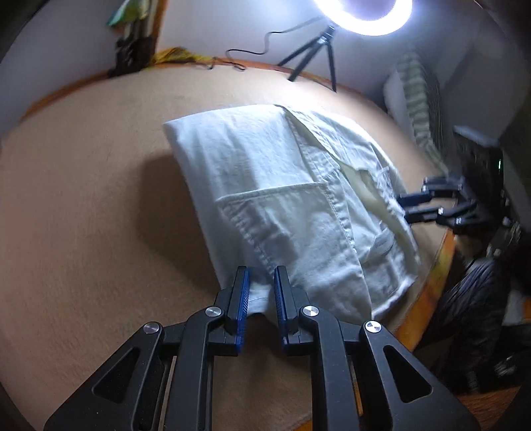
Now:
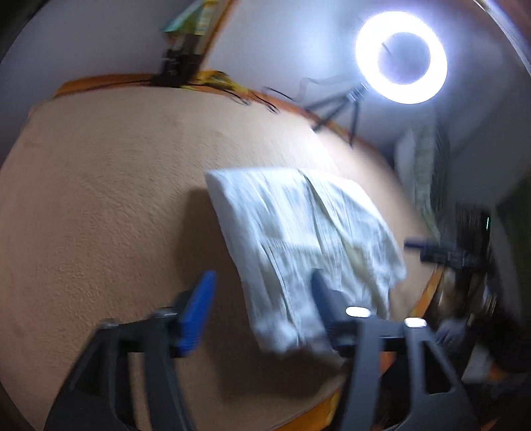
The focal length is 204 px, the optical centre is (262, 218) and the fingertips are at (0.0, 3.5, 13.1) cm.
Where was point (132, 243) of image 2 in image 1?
[91, 221]
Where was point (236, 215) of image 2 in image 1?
[191, 163]
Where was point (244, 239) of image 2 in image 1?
[203, 189]
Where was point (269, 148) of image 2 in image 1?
[239, 100]
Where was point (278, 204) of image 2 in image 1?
[250, 141]
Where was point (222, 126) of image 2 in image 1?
[184, 91]
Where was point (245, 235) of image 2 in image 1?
[203, 184]
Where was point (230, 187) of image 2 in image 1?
[184, 130]
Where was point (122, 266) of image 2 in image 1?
[81, 248]
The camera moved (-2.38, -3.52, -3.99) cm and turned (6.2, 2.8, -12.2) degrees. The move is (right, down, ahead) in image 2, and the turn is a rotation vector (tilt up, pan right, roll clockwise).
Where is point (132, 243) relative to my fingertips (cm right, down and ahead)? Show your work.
Same point in image 1: (91, 221)
Lens distortion: too large to triangulate
Depth: about 14.9 cm
Right of the camera: about -11.1 cm
Down from the camera: about 2.2 cm
From the fingertips = (right, down, depth) - fingertips = (-11.1, 2.2, 14.9) - (0.0, 3.5, 13.1) = (-11.1, -1.3, 1.8) cm
Between the fingers? no
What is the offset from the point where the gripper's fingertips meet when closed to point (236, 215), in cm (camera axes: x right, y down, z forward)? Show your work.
Same point in image 1: (191, 163)
Lens distortion: too large to triangulate
Depth: about 17.1 cm
Right of the camera = (x - centre x) * depth / focal length = (236 - 262) * 17.1 / 204 = -2.2 cm
Down from the camera = (y - centre y) * depth / focal length = (215 - 218) * 17.1 / 204 = -0.3 cm
From the fingertips = (right, down, depth) - fingertips = (-2.2, -0.3, 17.1) - (0.0, 3.5, 13.1) = (-2.2, -3.8, 4.0) cm
Between the fingers? no
